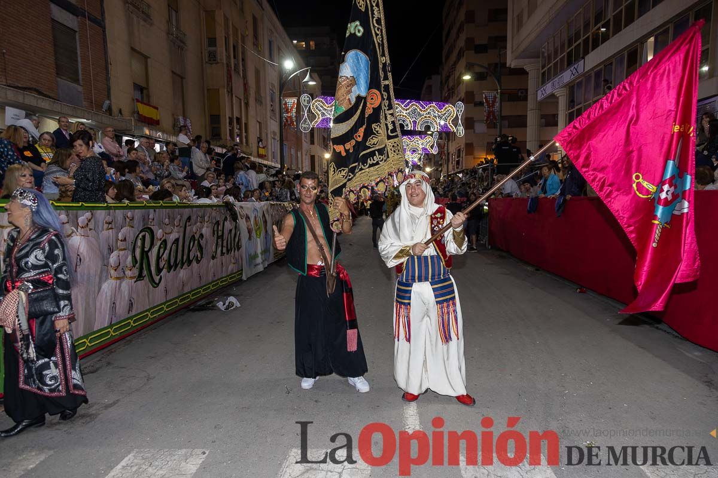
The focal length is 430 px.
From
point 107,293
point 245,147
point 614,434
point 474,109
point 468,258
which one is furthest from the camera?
point 474,109

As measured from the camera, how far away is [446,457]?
10.5 ft

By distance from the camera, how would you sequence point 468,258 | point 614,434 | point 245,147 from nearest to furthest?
point 614,434, point 468,258, point 245,147

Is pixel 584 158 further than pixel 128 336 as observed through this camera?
No

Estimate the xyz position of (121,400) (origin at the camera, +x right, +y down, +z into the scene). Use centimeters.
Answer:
(-231, 157, 418)

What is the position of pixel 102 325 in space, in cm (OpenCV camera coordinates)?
(-329, 112, 550)

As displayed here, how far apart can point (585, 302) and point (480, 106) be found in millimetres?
48311

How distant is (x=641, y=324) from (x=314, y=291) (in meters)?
5.07

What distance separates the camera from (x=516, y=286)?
369 inches

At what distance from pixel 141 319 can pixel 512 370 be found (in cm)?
519

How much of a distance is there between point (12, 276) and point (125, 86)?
15.4 metres

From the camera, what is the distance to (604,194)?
377cm

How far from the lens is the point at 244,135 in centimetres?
2958

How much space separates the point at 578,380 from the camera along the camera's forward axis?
4488 mm

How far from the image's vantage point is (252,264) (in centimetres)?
1120

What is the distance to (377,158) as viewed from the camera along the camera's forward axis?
400cm

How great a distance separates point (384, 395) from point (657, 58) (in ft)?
12.5

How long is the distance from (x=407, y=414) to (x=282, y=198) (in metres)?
14.3

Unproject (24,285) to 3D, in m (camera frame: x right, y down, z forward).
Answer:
(-2.74, 0.38, 3.52)

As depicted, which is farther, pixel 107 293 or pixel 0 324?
pixel 107 293

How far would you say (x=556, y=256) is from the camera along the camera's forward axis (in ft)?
33.9

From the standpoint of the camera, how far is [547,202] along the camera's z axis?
10.9 meters

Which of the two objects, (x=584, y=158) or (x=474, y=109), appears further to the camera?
(x=474, y=109)
